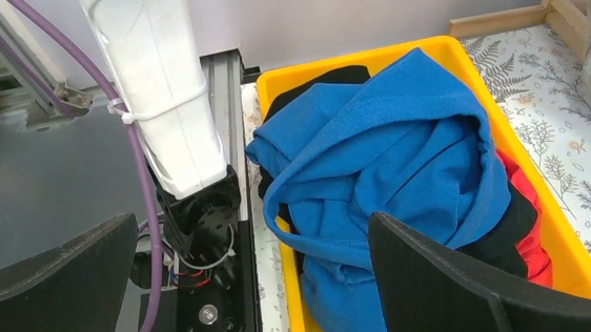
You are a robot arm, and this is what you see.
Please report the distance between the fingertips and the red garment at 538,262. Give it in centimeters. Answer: 32.1
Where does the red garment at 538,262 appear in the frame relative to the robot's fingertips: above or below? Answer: below
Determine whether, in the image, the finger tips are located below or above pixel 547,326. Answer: above
